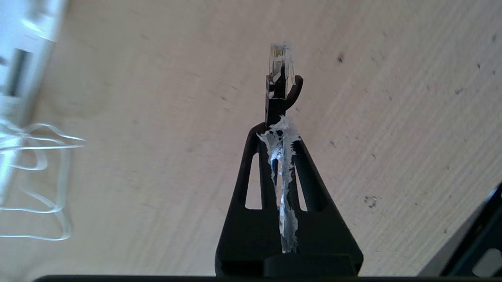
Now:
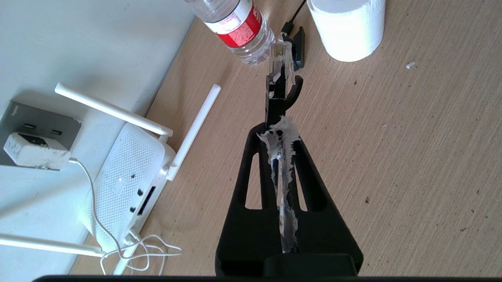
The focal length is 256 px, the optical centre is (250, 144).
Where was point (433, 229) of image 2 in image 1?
[422, 97]
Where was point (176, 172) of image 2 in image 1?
[58, 27]
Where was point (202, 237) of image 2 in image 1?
[113, 124]
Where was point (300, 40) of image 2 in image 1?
out of view
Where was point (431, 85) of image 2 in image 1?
out of view
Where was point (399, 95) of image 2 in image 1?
out of view
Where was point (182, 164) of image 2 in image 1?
[67, 16]
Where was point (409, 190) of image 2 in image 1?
[403, 44]
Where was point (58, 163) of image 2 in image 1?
out of view
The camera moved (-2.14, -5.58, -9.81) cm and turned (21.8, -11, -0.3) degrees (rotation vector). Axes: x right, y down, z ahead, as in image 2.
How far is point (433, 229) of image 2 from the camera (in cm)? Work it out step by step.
Same point in image 1: (422, 97)
Lens distortion: small
With the camera's turn undone = (422, 97) rotated by (-21.8, 11, 0.3) degrees = (506, 198)
Disparity in x = 506 - 433 = 73 px
Pixels from centre = 506 - 250 = 256 px
Depth = (focal length · move right - pixels from centre · move ahead) / disparity = (256 · (-2.14) - 256 · (-9.81)) / 73 = (-547.84 - (-2511.36)) / 73 = 1963.52 / 73 = 26.9 cm
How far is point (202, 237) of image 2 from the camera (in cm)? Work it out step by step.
Same point in image 1: (113, 124)
Lens distortion: small
With the camera's turn undone = (113, 124) rotated by (-21.8, 11, 0.3) degrees = (167, 221)
Disparity in x = 167 - 202 = -35 px
Pixels from centre = 167 - 250 = -83 px
Depth = (focal length · move right - pixels from centre · move ahead) / disparity = (256 · (-2.14) - (-83) · (-9.81)) / (-35) = (-547.84 - 814.23) / (-35) = -1362.07 / (-35) = 38.9 cm
